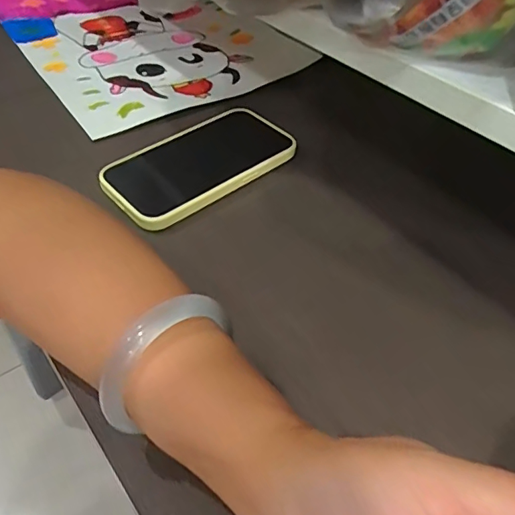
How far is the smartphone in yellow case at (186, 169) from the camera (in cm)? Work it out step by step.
Edge pixels: (118, 207), (278, 127)
Physical span ≈ 14.1 cm
Span in the image = √((278 - 118)² + (207 - 127)²) = 179 px
Focal length ≈ 480 px
Depth = focal length × physical span / span in the image = 480 × 14.1 / 179 = 37.8 cm
